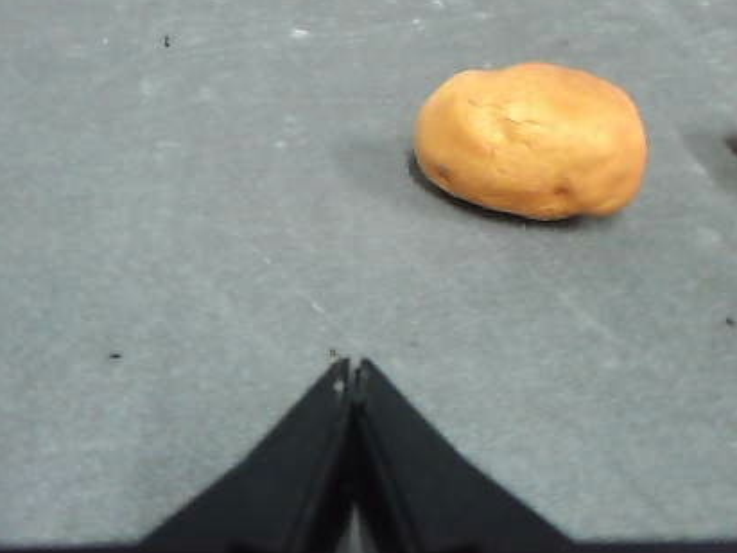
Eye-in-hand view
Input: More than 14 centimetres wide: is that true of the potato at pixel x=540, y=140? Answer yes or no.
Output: no
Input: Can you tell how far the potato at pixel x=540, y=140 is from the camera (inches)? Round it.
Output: 12 inches
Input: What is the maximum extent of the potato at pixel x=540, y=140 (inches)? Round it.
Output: 4 inches
